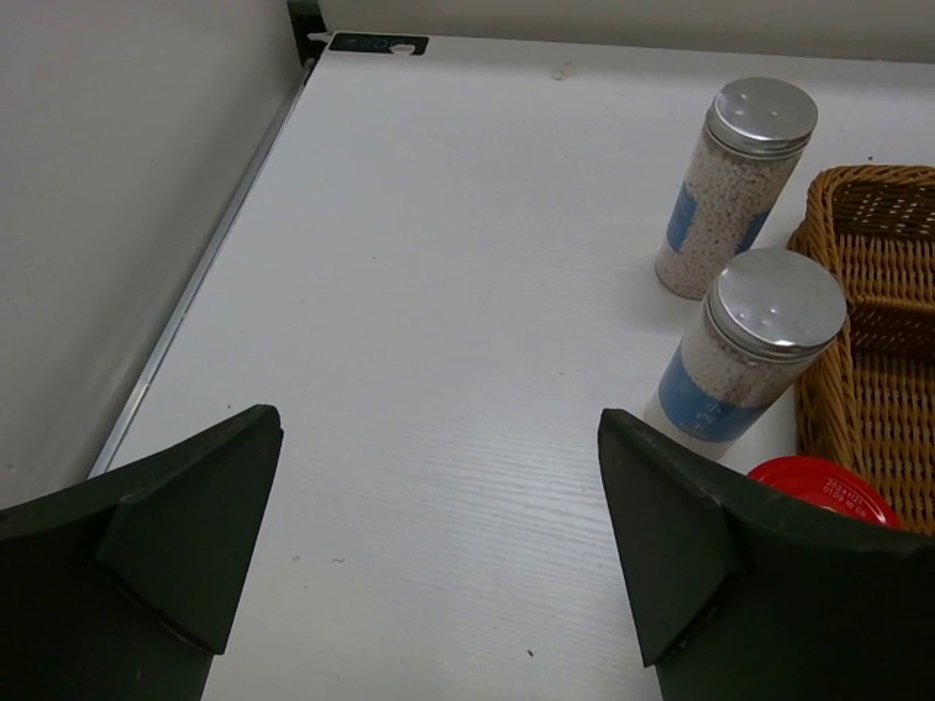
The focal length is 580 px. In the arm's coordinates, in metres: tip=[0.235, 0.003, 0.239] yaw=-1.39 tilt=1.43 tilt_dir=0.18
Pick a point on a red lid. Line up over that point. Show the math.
Red lid: pixel (813, 481)
Going straight down, the gripper lands at: (463, 583)
Gap right in the image: about 0.147 m
Gap up in the image: about 0.015 m
Image right, in the arm's axes = (cos(yaw), sin(yaw)) = (cos(-1.39), sin(-1.39)) = (0.180, -0.984)
Image up, in the arm's axes = (-sin(yaw), cos(yaw)) = (0.984, 0.180)
Move = gap right * image right + gap up * image up = 0.147 * (0.180, -0.984) + 0.015 * (0.984, 0.180) = (0.041, -0.142) m
New position = tip + move = (0.235, 0.003) + (0.041, -0.142) = (0.276, -0.139) m
Length of the move = sqrt(0.041^2 + (-0.142)^2) = 0.148 m
Already lined up (within 0.02 m)? 0.148 >= 0.02, so no
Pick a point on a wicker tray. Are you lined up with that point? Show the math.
Wicker tray: pixel (884, 200)
Going straight down, the gripper lands at: (463, 583)
Gap right in the image: about 0.318 m
Gap up in the image: about 0.259 m
Image right, in the arm's axes = (cos(yaw), sin(yaw)) = (cos(-1.39), sin(-1.39)) = (0.180, -0.984)
Image up, in the arm's axes = (-sin(yaw), cos(yaw)) = (0.984, 0.180)
Move = gap right * image right + gap up * image up = 0.318 * (0.180, -0.984) + 0.259 * (0.984, 0.180) = (0.312, -0.266) m
New position = tip + move = (0.235, 0.003) + (0.312, -0.266) = (0.547, -0.263) m
Length of the move = sqrt(0.312^2 + (-0.266)^2) = 0.410 m
Lined up (within 0.02 m)? 0.410 >= 0.02, so no
